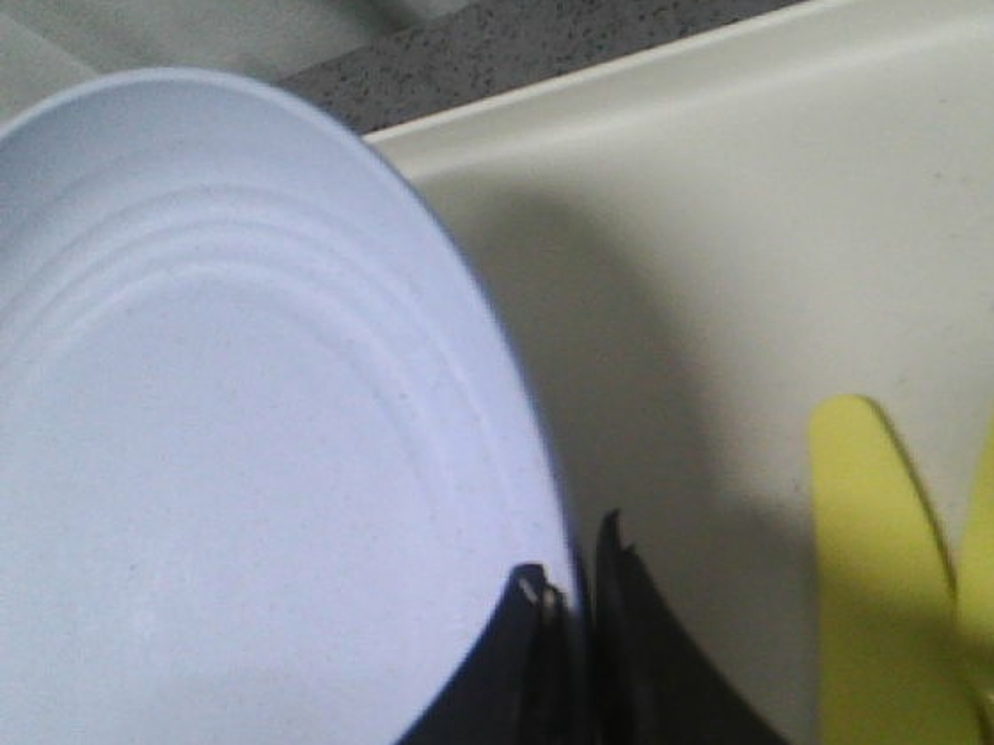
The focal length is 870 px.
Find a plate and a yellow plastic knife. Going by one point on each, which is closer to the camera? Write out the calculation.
Plate: pixel (277, 483), depth ~ 17.1 cm
Yellow plastic knife: pixel (900, 735), depth ~ 12.1 cm
Depths: 12.1 < 17.1
Answer: yellow plastic knife
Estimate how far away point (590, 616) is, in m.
0.10
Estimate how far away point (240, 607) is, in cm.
17.2
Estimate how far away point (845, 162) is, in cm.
16.9
